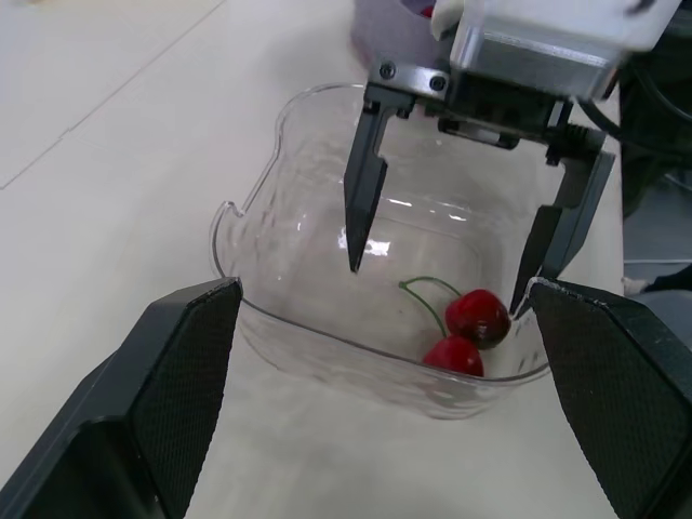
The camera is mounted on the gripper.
Taking depth into account, the spot at [158, 479] and the spot at [172, 382] are 1.4 centimeters apart.
Taking depth into account, the spot at [532, 67] and the spot at [412, 334] are 14.5 centimeters apart.
Taking depth into account, the spot at [288, 207] and the spot at [381, 406] are 13.2 centimeters apart.
